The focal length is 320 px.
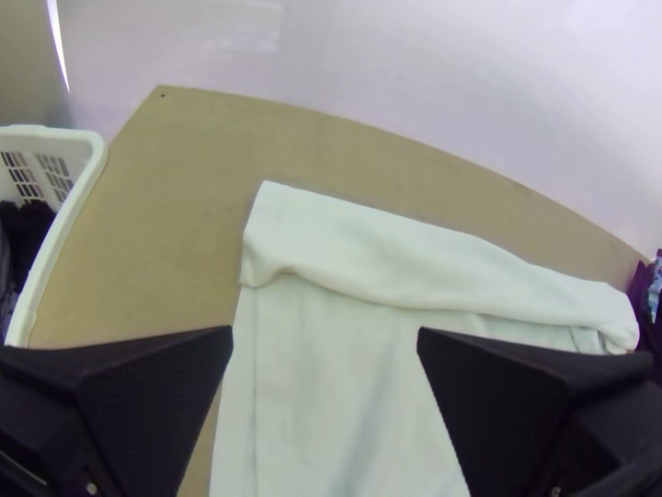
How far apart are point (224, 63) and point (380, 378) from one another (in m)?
0.54

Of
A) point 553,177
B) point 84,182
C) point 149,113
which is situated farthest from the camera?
point 553,177

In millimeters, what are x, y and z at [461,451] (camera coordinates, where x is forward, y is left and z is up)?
(74, -39, -59)

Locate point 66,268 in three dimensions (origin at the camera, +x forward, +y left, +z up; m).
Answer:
(0.229, 0.257, -0.018)

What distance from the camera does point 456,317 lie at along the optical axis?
0.30 m

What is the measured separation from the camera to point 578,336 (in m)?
0.33

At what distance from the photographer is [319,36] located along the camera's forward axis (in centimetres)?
42.1

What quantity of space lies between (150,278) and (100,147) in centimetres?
18.7

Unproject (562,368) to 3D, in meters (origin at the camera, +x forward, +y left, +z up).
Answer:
(0.049, -0.047, -0.024)

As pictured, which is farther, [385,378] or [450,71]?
[450,71]

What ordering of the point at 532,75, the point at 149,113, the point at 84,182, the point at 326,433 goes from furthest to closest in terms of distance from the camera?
the point at 532,75
the point at 149,113
the point at 84,182
the point at 326,433

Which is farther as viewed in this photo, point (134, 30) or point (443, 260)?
point (134, 30)

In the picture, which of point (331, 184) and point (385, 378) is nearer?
point (385, 378)

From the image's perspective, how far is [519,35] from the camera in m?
0.35

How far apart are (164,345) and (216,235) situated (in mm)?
234

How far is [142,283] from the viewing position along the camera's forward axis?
247 mm

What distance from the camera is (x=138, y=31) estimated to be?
40.0cm

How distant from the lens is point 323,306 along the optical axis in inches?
10.82

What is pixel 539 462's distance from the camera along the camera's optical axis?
0.04 meters

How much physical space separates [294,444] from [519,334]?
0.27 meters

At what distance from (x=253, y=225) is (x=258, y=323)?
8.2 cm

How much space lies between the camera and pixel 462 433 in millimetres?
74

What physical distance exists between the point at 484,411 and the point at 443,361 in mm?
24
